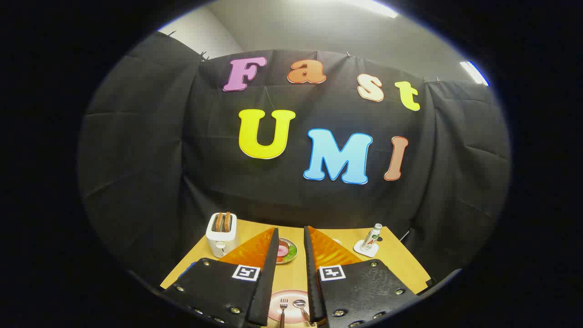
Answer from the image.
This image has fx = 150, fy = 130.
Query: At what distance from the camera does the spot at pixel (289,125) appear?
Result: 27.3 in
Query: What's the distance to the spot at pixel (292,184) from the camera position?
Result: 29.7 in
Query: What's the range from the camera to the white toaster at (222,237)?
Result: 16.3 in
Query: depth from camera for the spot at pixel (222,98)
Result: 25.7 in
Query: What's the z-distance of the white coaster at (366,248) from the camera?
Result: 23.6 in
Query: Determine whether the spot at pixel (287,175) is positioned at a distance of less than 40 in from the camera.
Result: yes
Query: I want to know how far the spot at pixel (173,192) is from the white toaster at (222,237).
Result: 22.7 in
